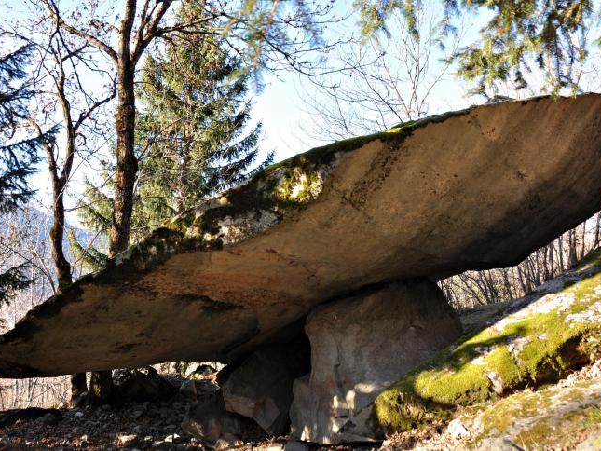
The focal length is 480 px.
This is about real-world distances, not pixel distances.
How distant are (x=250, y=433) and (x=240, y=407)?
37 centimetres

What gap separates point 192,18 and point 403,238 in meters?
6.04

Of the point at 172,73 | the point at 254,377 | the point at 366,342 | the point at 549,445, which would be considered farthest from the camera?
the point at 172,73

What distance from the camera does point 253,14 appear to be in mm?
2061

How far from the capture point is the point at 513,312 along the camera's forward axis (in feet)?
14.6

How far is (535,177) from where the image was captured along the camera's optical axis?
4.66 meters

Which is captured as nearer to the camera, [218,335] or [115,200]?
[218,335]

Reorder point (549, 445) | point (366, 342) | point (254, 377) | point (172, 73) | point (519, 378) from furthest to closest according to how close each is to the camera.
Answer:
point (172, 73) → point (254, 377) → point (366, 342) → point (519, 378) → point (549, 445)

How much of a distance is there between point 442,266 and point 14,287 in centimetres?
816

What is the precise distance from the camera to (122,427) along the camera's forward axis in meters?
6.61

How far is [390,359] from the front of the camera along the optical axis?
16.2ft

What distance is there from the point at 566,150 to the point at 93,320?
199 inches

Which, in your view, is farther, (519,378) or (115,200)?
(115,200)

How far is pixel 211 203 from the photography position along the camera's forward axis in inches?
163

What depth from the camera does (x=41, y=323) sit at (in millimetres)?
4864

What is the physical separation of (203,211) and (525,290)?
8381 millimetres

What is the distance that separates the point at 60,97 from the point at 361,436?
23.3 ft

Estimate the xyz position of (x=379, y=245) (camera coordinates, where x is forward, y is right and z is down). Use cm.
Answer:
(466, 78, 20)

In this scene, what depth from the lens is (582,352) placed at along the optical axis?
3.83 metres

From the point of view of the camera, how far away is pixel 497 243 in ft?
17.5

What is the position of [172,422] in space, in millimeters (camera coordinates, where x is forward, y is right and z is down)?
(6915, -1841, 2846)

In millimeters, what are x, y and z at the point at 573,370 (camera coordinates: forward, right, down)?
(3826, 2232, 1184)

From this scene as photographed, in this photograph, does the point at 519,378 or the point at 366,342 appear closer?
the point at 519,378
